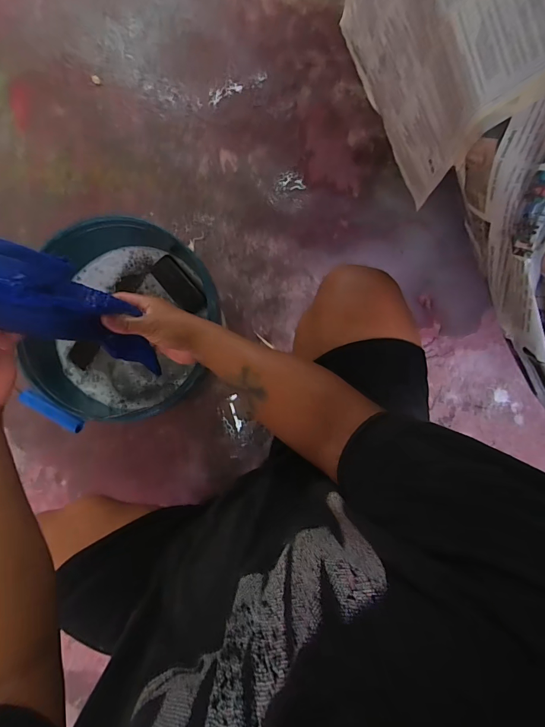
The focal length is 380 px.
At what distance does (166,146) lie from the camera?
91.0 cm

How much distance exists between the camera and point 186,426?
2.877 ft

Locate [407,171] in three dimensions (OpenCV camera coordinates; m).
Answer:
(0.193, -0.274, 0.539)

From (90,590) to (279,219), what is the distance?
0.80m

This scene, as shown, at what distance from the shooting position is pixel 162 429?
88.7 cm

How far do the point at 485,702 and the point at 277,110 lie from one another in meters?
1.08

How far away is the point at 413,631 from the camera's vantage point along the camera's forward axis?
0.31 metres

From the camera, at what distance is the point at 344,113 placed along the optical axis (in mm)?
907

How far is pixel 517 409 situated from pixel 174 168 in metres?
0.96

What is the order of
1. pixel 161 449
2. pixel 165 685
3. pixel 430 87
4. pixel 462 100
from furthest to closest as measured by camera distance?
pixel 161 449, pixel 430 87, pixel 462 100, pixel 165 685

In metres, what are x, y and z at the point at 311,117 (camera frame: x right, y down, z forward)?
(0.096, -0.596, 0.915)

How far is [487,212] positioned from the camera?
381mm

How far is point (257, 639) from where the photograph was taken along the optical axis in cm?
25.8

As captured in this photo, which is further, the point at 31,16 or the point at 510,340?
the point at 31,16

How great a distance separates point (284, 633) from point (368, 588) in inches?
2.59

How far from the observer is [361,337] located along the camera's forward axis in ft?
1.67

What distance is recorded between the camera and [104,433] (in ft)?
2.90

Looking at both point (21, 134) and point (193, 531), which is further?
point (21, 134)

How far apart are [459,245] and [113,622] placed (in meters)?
0.93

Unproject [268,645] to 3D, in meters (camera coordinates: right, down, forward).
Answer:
(-0.003, 0.187, 0.251)

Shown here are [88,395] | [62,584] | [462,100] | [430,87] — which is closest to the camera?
[462,100]

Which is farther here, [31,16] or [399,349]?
[31,16]

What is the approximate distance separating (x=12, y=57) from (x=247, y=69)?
1.947 feet
